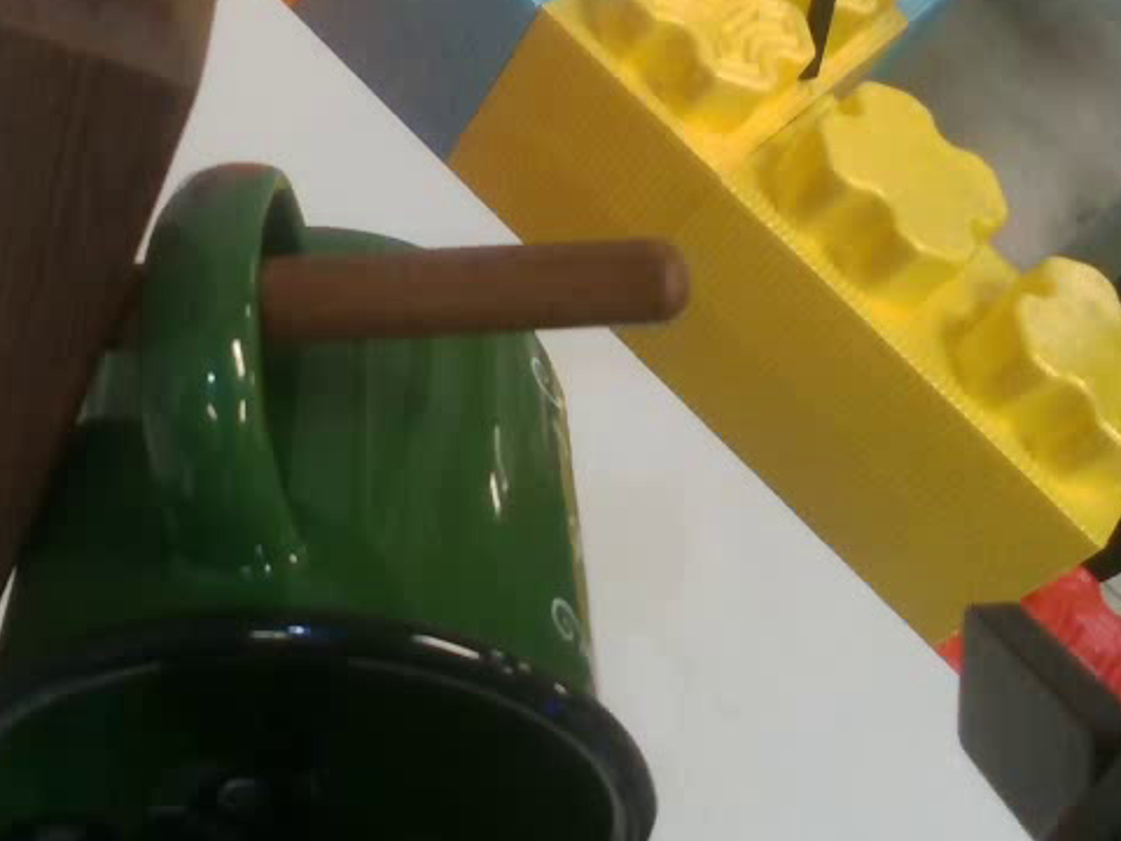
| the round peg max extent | 0.04 meters |
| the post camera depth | 0.14 meters |
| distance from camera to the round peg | 0.14 meters |
